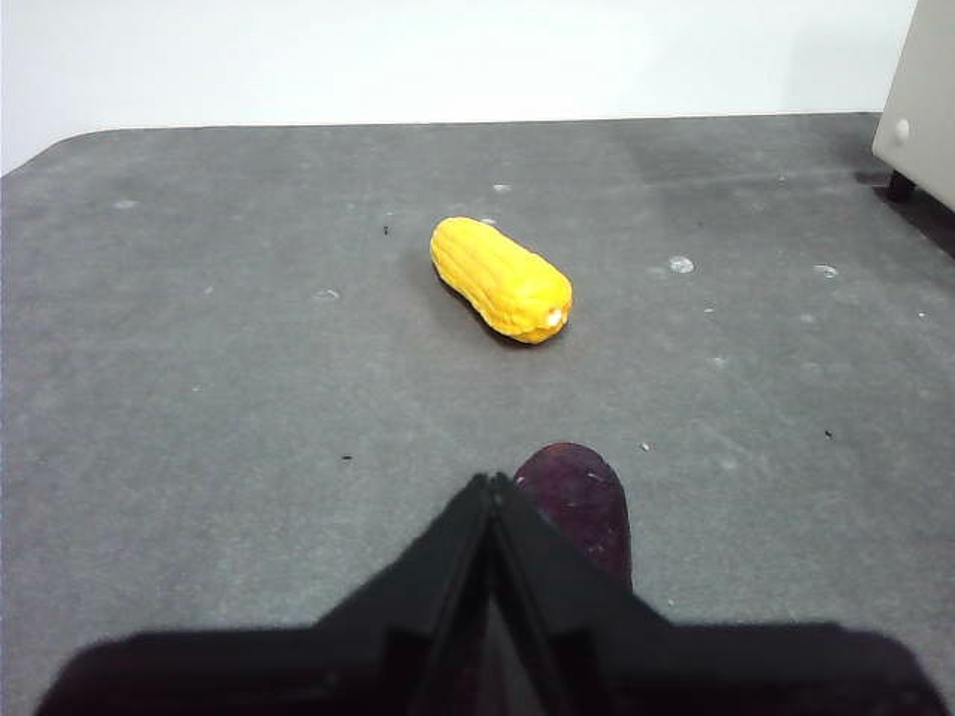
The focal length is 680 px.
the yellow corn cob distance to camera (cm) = 36.4
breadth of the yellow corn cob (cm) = 4.6
